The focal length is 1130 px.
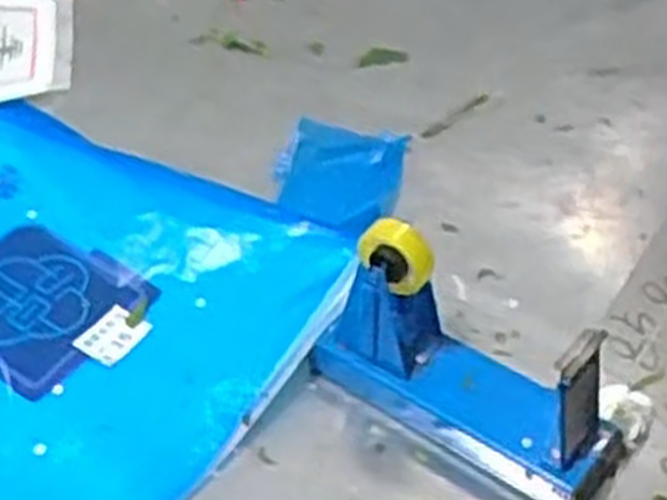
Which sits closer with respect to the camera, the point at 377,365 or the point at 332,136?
the point at 377,365

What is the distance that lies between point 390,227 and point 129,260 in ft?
0.76

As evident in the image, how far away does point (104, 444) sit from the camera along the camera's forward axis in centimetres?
73.0

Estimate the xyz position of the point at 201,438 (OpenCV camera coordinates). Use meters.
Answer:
(-0.086, 0.122, 0.732)

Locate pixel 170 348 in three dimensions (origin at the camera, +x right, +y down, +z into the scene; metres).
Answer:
(-0.112, 0.068, 0.777)

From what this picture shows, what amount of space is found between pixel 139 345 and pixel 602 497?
0.32 metres

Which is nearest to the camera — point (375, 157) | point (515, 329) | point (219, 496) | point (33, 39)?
point (219, 496)

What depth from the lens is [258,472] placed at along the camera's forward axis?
2.371ft

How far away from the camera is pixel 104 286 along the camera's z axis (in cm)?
81.4

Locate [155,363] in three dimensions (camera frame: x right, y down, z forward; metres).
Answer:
(-0.122, 0.078, 0.771)

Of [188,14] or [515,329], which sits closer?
[515,329]

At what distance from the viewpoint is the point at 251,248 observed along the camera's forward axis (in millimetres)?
819

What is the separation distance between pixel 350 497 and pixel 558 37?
0.48 meters

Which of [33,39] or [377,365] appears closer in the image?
[377,365]

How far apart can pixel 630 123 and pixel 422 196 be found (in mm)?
195

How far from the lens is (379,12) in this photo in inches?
39.89

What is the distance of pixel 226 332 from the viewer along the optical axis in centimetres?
77.9

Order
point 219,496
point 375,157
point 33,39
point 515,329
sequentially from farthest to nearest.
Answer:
point 33,39 > point 375,157 > point 515,329 > point 219,496

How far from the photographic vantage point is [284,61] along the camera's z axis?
97.7 centimetres

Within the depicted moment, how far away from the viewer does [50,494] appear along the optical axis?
27.65 inches

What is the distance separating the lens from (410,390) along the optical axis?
0.74 meters

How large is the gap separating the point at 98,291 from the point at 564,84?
16.57 inches

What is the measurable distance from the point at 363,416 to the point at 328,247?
0.415 feet
